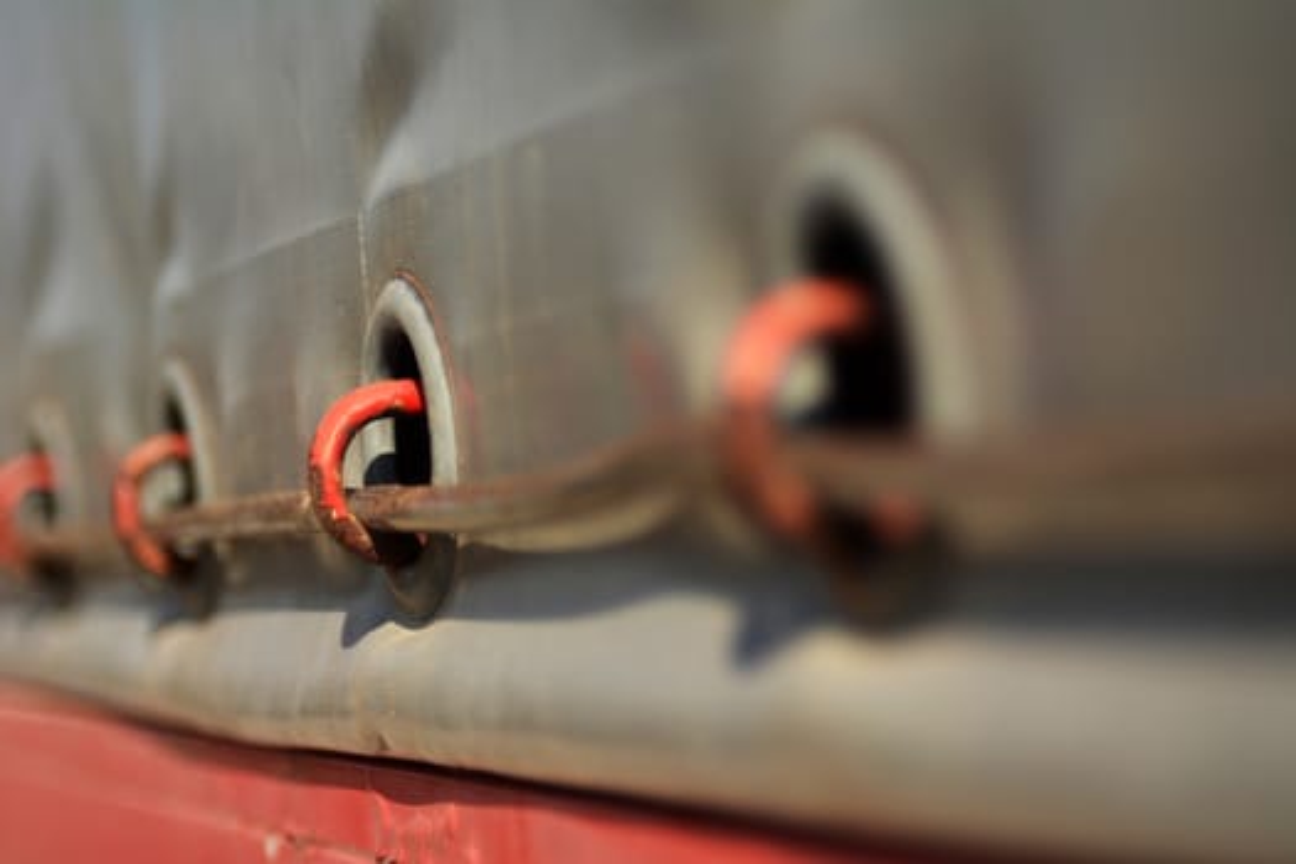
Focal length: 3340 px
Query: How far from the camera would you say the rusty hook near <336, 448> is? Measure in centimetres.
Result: 49.6 cm
